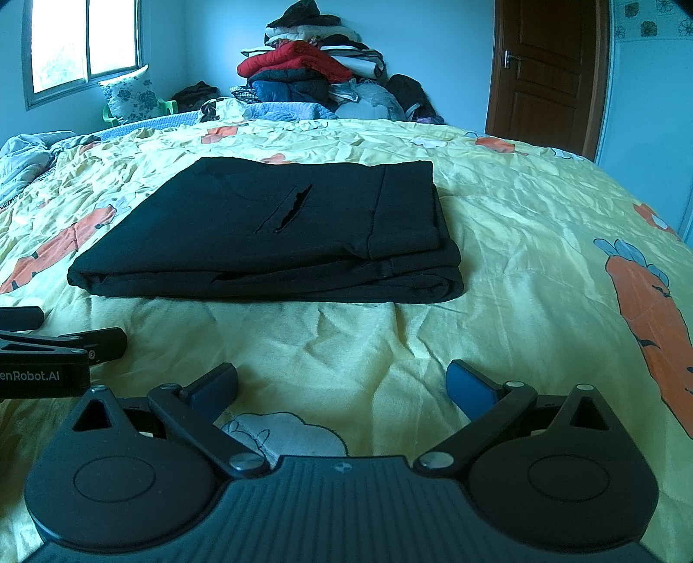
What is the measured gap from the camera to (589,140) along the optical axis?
996mm

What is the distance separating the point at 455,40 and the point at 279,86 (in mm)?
1320

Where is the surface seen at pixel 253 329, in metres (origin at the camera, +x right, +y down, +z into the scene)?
(-0.049, 0.021, 0.168)

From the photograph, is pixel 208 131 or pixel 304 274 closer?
pixel 304 274

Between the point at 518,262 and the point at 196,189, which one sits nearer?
the point at 518,262

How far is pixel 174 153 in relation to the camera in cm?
47.6

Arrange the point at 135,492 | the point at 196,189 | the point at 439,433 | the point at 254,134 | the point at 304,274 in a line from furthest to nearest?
the point at 254,134 → the point at 196,189 → the point at 304,274 → the point at 439,433 → the point at 135,492

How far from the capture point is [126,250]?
7.58 inches

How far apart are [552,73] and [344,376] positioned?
8.411 ft

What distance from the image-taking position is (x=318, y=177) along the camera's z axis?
0.860 feet

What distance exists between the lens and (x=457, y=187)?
32.7cm

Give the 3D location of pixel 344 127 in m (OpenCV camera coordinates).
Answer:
(0.002, -0.328, 0.590)

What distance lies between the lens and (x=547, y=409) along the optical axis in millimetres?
76

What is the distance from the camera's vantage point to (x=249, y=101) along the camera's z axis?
1.554 m

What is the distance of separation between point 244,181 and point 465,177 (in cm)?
25.4

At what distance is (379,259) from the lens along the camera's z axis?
0.180 m

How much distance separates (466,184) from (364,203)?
0.586 feet

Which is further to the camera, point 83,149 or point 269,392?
point 83,149

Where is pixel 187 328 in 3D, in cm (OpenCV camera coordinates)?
(-8.9, 2.1, 16.8)

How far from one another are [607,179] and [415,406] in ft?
1.954

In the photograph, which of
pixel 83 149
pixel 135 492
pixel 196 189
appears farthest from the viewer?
pixel 83 149

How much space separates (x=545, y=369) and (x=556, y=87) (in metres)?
2.504

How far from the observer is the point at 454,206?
11.15 inches
